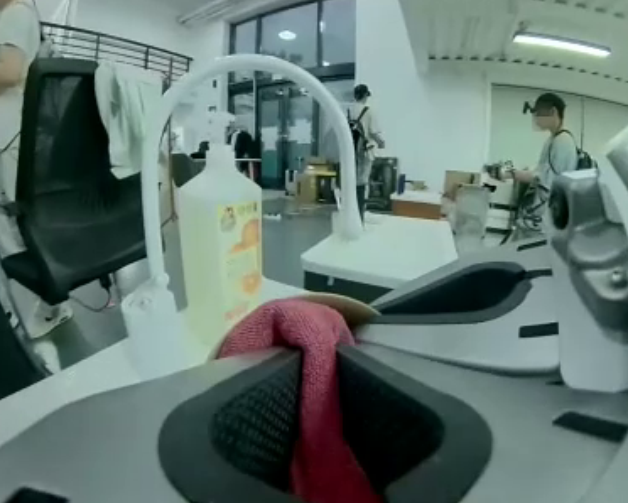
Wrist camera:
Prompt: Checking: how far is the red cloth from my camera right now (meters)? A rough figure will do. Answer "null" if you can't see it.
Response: Roughly 0.1 m

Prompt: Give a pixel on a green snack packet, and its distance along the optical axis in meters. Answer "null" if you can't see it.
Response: null

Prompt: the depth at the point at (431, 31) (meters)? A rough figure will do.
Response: Roughly 2.4 m

